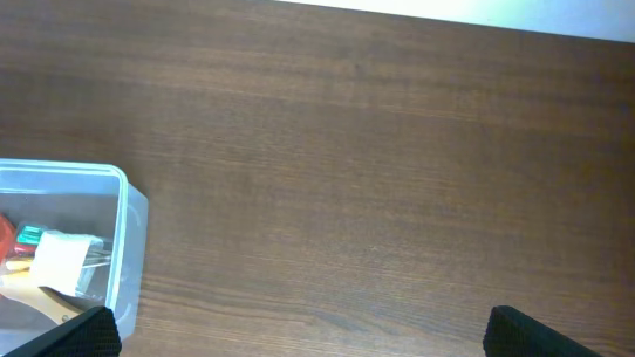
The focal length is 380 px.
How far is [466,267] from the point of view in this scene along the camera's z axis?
46.7 cm

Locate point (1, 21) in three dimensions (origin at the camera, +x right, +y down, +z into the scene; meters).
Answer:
(-0.432, -0.215, 0.498)

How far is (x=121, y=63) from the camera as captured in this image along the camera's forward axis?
49.6cm

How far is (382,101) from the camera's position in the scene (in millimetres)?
514

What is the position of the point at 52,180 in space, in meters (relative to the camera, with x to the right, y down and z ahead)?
(-0.293, 0.002, 0.401)

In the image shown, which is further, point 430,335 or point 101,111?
point 101,111

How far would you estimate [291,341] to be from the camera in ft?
1.404

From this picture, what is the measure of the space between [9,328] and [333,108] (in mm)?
463

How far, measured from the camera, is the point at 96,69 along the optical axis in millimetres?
491

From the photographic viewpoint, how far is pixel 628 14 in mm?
519

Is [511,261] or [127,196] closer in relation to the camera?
[127,196]

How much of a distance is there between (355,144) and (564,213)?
0.279m

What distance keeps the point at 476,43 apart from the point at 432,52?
65 mm

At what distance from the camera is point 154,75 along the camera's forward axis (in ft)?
1.627

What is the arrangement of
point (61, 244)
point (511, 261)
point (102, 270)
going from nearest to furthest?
point (61, 244) → point (102, 270) → point (511, 261)

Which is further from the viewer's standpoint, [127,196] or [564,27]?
[564,27]

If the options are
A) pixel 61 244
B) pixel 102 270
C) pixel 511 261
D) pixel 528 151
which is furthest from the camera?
pixel 528 151

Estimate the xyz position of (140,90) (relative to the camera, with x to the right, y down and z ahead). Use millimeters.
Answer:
(-233, -116, 489)

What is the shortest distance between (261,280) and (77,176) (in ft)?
0.751

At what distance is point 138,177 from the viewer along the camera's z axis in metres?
0.460

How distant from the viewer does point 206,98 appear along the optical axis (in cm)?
49.4

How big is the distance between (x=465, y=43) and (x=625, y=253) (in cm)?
33.8

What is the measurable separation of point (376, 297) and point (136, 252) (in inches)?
10.96
